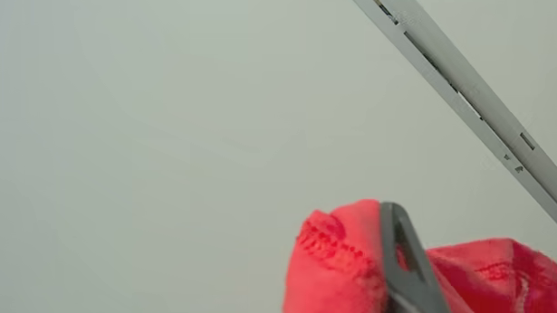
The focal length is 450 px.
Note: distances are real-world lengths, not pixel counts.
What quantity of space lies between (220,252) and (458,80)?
0.409m

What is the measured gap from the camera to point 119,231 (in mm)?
450

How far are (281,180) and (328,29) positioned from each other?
205 millimetres

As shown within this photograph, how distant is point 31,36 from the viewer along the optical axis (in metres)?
0.473

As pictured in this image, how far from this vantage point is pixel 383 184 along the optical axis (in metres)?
0.534

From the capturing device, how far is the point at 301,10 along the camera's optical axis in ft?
1.841

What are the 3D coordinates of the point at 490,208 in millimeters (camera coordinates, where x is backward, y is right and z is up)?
(-571, 294, -71)

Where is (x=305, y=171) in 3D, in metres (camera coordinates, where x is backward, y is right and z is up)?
(-0.516, 0.033, -0.017)

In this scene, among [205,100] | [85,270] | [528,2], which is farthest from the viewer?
[528,2]

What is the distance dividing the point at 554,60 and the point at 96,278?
710 mm

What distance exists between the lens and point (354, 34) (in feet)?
1.891

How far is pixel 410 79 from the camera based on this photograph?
23.09 inches

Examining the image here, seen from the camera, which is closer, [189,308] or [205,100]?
[189,308]

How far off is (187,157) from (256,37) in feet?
0.538

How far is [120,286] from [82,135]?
14.8 cm

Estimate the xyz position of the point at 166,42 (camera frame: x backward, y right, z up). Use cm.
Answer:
(-50.7, -11.4, 12.0)

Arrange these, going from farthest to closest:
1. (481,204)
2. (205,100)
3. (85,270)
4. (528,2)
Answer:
1. (528,2)
2. (481,204)
3. (205,100)
4. (85,270)

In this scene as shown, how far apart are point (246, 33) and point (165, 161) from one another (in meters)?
0.175

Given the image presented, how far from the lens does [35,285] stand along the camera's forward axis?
1.385ft

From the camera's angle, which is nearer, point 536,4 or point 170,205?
point 170,205

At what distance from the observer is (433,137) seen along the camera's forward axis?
0.577 m

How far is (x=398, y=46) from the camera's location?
23.06 inches
